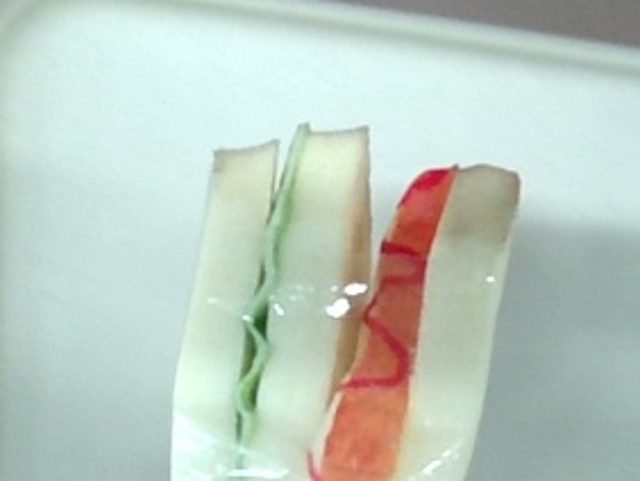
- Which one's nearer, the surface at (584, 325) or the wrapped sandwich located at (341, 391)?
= wrapped sandwich located at (341, 391)
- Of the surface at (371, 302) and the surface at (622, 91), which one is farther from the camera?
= surface at (622, 91)
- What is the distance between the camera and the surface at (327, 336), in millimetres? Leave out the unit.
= 142
